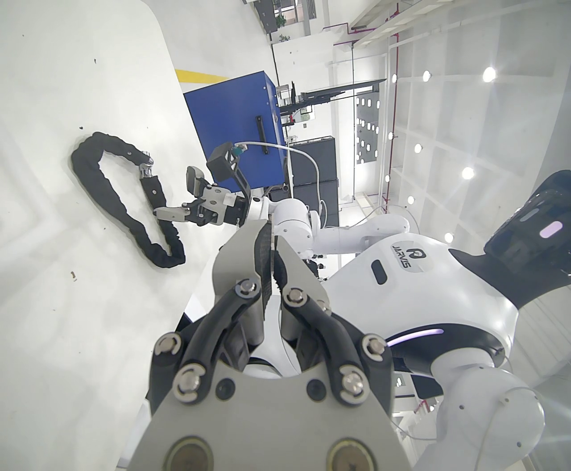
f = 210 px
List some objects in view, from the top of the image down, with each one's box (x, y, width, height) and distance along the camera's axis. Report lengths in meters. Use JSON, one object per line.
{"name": "blue metal cabinet", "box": [184, 71, 102, 121], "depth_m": 0.778}
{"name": "black fabric chain lock", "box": [71, 132, 115, 136], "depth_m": 0.259}

